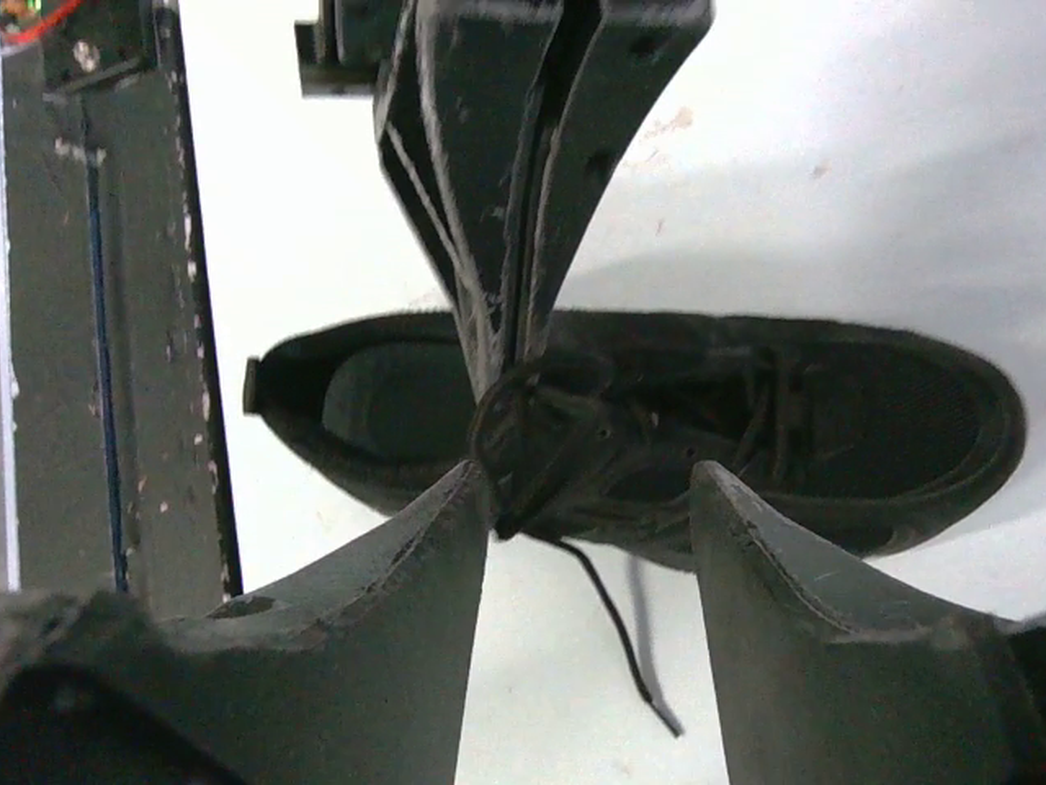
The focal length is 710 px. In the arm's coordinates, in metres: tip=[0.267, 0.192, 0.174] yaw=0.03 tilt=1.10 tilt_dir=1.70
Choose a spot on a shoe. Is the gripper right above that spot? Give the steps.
Shoe: pixel (840, 426)
Where the gripper would land: (643, 502)
Offset right in the picture ≈ 0.067 m
Offset up in the picture ≈ 0.024 m
Picture right, in the arm's axes = (cos(yaw), sin(yaw)) = (cos(0.03), sin(0.03)) = (1.000, 0.030)
Picture up, in the arm's axes = (-sin(yaw), cos(yaw)) = (-0.030, 1.000)
Move = offset right · picture right + offset up · picture up = 0.067 · (1.000, 0.030) + 0.024 · (-0.030, 1.000) = (0.066, 0.026) m
Goal = tip + move = (0.267, 0.192) + (0.066, 0.026) = (0.333, 0.218) m
Distance to move = √(0.066² + 0.026²) = 0.071 m
Lined up (within 0.02 m)? 0.071 ≥ 0.02, so no
